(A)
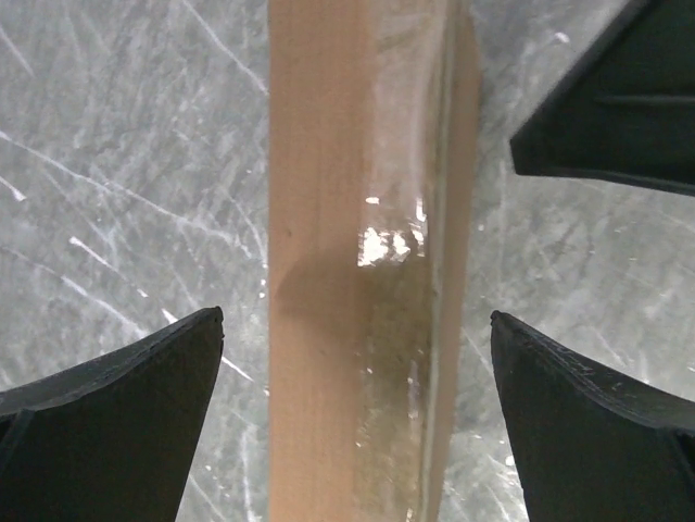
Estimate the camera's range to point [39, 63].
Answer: about 420 mm
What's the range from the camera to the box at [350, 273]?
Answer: about 155 mm
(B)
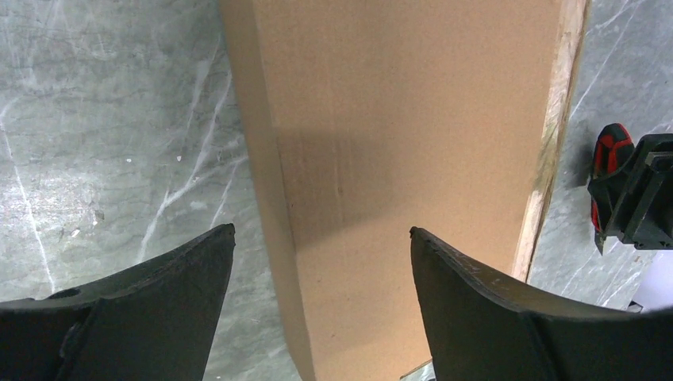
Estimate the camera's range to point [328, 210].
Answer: about 156 mm
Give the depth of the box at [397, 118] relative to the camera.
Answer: about 155 mm
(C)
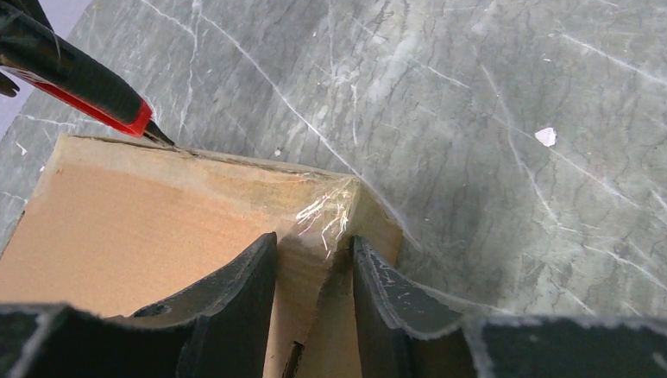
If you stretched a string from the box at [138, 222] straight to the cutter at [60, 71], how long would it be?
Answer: about 87 mm
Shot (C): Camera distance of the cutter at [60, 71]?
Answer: about 136 mm
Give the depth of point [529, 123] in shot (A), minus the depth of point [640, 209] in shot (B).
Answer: -138 mm
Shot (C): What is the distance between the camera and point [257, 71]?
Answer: about 301 mm
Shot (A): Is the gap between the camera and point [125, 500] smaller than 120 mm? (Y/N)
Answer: Y
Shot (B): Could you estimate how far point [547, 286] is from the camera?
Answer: about 434 mm
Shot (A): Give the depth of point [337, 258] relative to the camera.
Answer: about 156 mm
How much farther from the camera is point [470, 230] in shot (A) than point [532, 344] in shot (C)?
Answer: 289 mm
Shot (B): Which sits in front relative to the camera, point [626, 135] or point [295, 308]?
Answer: point [295, 308]
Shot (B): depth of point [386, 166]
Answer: about 162 mm
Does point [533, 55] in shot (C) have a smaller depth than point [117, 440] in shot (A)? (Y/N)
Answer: N
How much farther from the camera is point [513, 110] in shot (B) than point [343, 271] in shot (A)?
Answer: 32 mm
